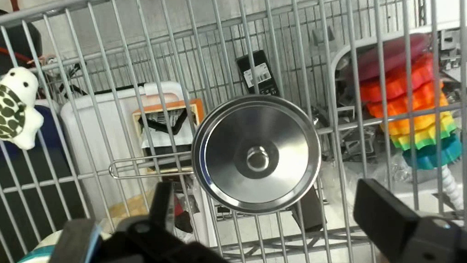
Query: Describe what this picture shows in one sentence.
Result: A shiny metal pot with a lid and a long handle sits on a wire rack or basket, with various items visible through and around the bars and dark gripper fingers at the bottom edge.
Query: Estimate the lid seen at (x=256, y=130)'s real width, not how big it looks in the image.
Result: around 4.3 inches
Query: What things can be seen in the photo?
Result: A lidded metal pot, metal wire bars, a green-and-white turtle-like toy, a rainbow-coloured object, a white container, a black item with a barcode label, and dark gripper fingers.
